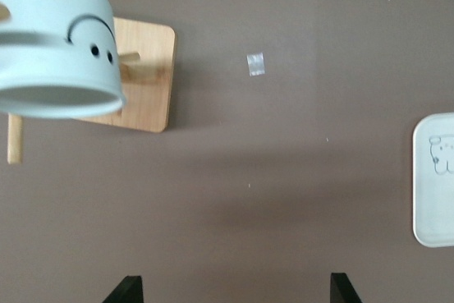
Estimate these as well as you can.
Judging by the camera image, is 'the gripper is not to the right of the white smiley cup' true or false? False.
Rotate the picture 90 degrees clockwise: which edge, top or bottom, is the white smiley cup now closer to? Top.
